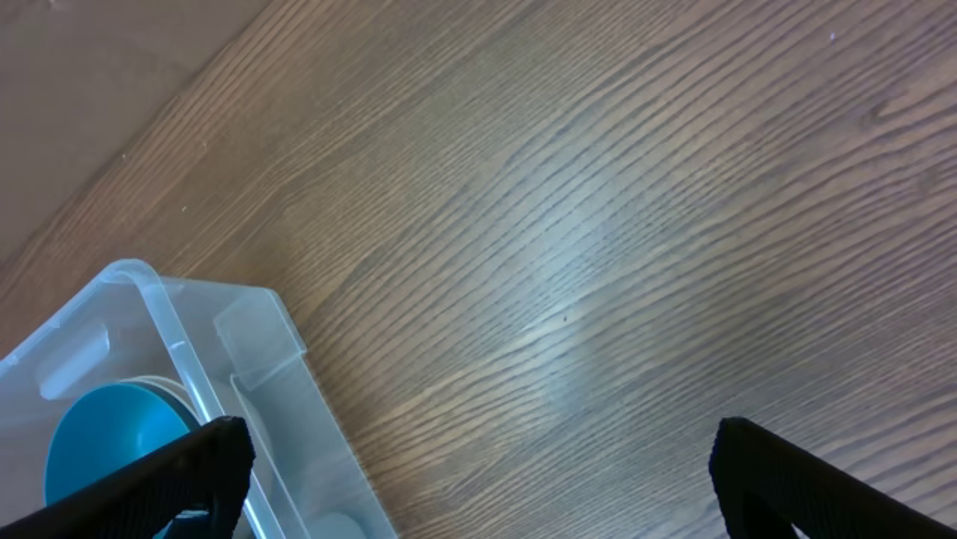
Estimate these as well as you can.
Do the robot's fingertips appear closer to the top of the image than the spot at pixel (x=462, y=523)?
Yes.

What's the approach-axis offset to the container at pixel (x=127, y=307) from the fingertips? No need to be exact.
Around 23 centimetres to go.

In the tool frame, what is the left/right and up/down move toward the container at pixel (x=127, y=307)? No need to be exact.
It's 25 centimetres to the left and 10 centimetres down in the gripper's frame.

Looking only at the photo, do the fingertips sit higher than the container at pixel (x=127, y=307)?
No.

